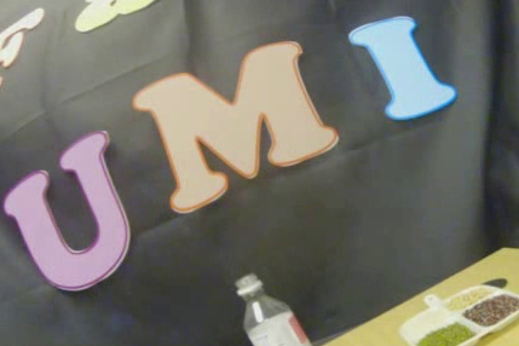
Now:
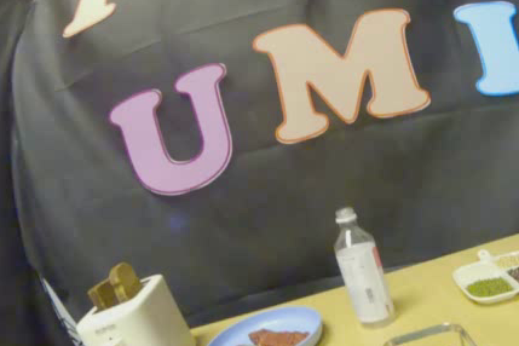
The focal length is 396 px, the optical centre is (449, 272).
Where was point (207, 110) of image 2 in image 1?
[96, 187]
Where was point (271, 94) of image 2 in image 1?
[160, 159]
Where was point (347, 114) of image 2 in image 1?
[247, 168]
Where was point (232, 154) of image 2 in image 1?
[131, 233]
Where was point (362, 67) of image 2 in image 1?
[255, 111]
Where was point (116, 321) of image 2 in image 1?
out of view
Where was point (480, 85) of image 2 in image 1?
[390, 110]
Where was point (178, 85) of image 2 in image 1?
[63, 162]
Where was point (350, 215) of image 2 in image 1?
[253, 284]
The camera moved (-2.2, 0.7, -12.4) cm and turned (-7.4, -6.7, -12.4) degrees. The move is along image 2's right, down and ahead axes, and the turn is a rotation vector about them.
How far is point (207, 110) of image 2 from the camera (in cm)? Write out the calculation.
Match in image 1: (96, 187)
Lens distortion: too large to triangulate
Depth by eye ≈ 70.9 cm
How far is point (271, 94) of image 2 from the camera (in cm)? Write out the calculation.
Match in image 1: (160, 159)
Lens distortion: too large to triangulate
Depth by eye ≈ 75.1 cm
